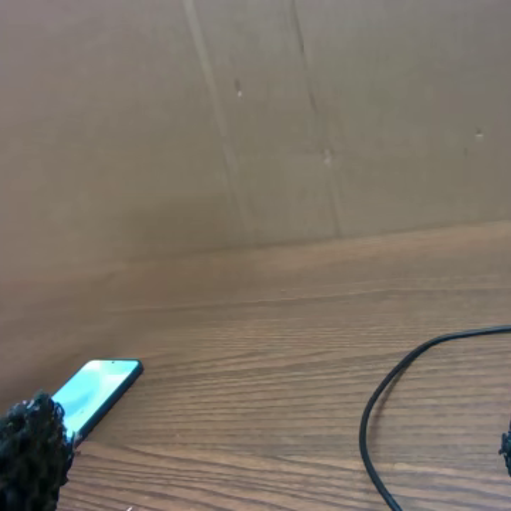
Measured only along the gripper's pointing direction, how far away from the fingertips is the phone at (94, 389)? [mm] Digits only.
277
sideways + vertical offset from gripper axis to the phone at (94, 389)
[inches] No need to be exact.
left by 8; down by 9
